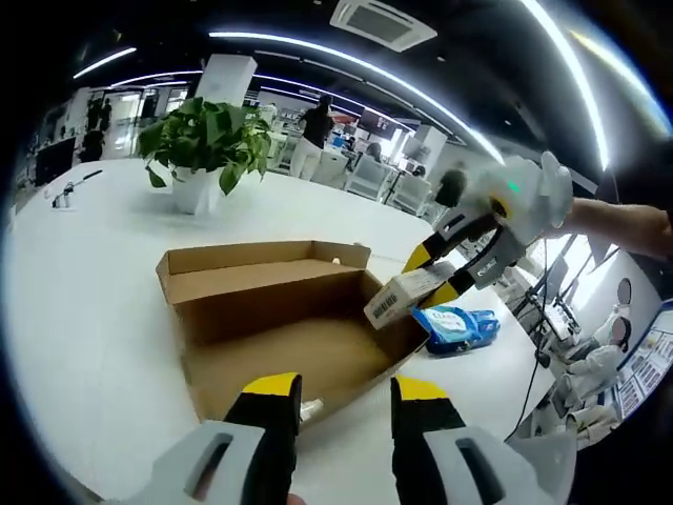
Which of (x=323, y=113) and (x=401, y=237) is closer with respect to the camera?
(x=401, y=237)

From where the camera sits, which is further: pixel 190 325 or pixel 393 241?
pixel 393 241

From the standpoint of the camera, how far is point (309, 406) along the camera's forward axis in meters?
0.21

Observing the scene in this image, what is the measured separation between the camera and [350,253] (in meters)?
0.40

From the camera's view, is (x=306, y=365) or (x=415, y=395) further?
(x=306, y=365)

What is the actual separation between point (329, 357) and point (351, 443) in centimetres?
12.9

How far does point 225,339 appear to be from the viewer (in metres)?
0.25

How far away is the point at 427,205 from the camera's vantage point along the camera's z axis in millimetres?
3239

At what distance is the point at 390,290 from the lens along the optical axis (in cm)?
19.9

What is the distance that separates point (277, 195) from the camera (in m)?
0.73

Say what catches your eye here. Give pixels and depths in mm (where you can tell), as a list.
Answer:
- white table [84, 284]
- open cardboard shoe box [276, 316]: 295 mm
- white printed carton [406, 296]: 189 mm
- potted plant [200, 142]: 307 mm
- blue soft pack [454, 326]: 407 mm

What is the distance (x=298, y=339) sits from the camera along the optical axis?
308mm

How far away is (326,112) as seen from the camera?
6.783ft

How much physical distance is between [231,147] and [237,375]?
1.515ft

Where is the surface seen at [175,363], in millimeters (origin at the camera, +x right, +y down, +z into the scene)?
(-212, 111, 197)

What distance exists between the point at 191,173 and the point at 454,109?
4837 mm

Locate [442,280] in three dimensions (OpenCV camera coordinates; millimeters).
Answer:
(104, 7, 225)

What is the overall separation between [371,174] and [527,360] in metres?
2.61
